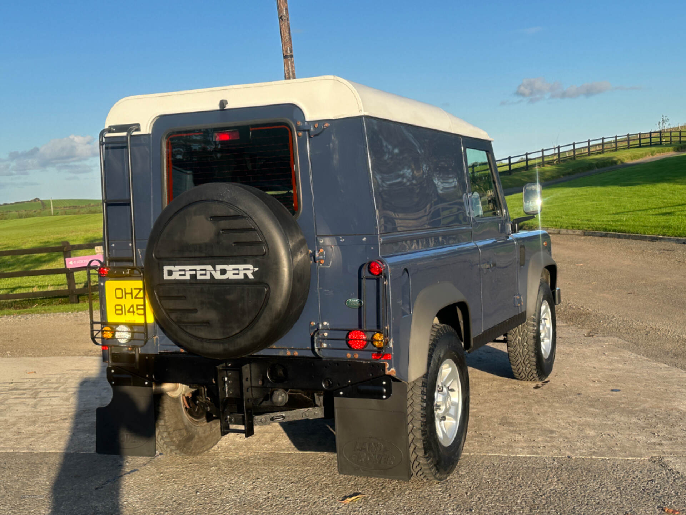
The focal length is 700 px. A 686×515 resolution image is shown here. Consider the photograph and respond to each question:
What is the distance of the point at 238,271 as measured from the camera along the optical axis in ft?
12.8

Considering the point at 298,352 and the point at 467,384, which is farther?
the point at 467,384

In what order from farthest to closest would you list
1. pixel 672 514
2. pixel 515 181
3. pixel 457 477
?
pixel 515 181 > pixel 457 477 > pixel 672 514

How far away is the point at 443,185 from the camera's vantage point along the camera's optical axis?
16.8 ft

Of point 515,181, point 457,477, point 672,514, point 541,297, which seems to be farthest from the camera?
point 515,181

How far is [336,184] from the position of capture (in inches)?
161

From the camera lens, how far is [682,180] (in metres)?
31.7

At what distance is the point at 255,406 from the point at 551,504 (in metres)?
1.83

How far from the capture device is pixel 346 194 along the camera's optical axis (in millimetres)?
4055

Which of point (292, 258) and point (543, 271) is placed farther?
point (543, 271)

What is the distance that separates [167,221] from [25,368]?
5.45 metres

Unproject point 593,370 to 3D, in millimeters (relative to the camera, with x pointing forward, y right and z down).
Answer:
(7164, 2562, 1151)

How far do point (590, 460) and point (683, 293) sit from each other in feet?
25.2

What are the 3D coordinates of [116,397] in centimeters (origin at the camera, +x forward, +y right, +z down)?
(474, -153, 95)

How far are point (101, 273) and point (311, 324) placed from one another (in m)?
1.47

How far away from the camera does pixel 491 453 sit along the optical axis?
195 inches

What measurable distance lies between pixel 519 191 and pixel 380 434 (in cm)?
3550

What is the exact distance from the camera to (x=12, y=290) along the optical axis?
21047 millimetres

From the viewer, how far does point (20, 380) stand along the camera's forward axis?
784 centimetres

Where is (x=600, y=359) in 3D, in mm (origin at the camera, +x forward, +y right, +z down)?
(7621, 2799, 1104)

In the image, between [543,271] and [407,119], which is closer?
[407,119]

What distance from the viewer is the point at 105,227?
4.66 meters

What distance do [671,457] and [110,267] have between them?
12.8ft
